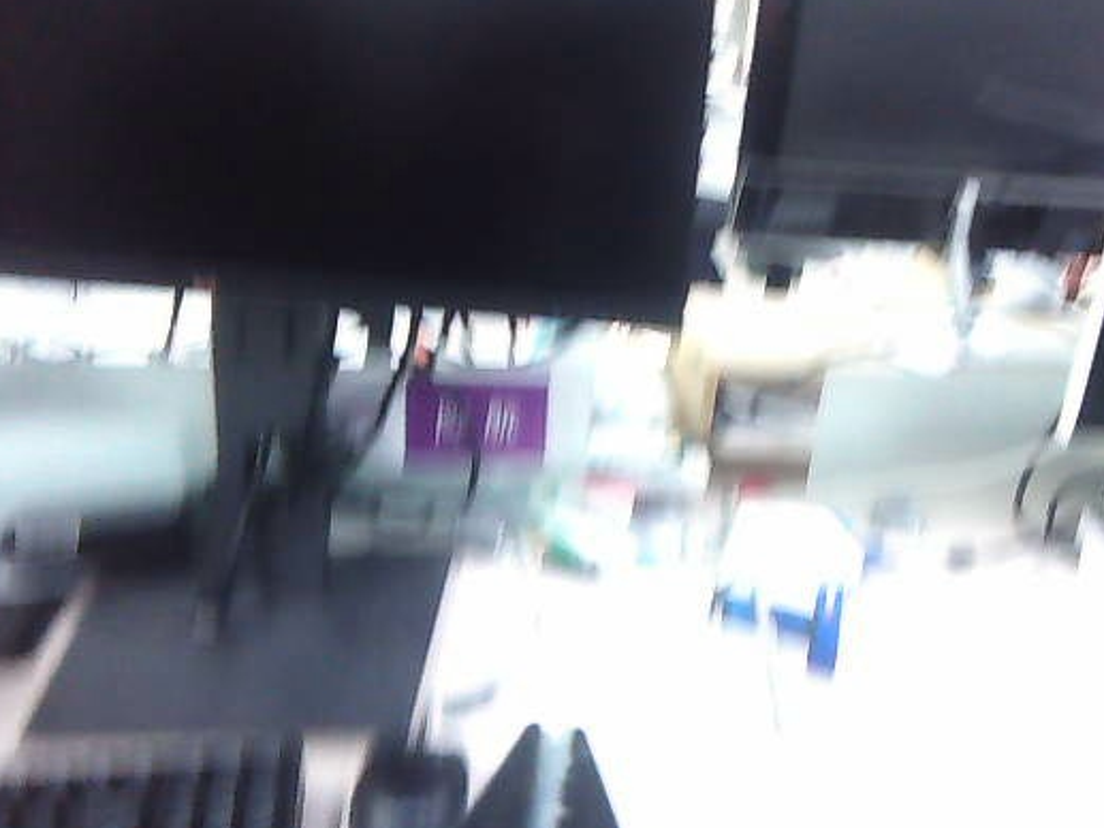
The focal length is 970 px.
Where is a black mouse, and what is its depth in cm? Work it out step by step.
Position in the image: (408, 797)
Endpoints: (353, 797), (466, 797)
Span in pixels = 466 − 353 = 113 px
True span ≈ 5.9 cm
Distance = focal length × true span ÷ span in pixels = 970 × 5.9 ÷ 113 = 50.6 cm
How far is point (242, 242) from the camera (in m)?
0.541
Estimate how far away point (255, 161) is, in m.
0.526
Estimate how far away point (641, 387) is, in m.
0.923
